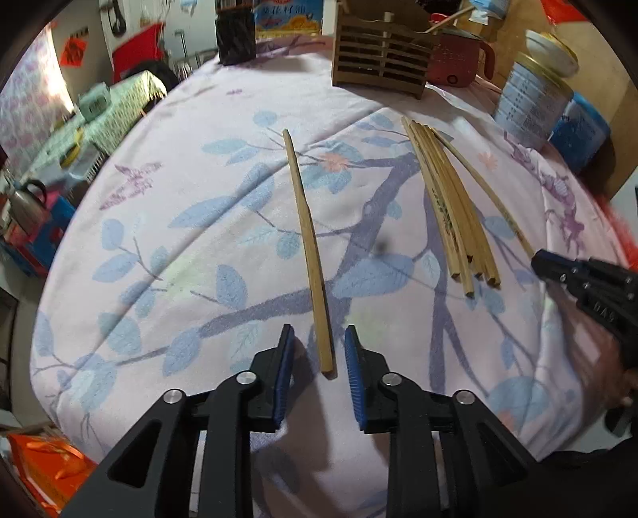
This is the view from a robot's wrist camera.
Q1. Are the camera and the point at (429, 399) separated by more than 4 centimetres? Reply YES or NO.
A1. YES

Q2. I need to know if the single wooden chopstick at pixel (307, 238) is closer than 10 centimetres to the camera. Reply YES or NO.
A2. NO

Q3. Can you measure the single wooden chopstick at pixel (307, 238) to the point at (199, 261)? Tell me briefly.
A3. roughly 7.3 centimetres

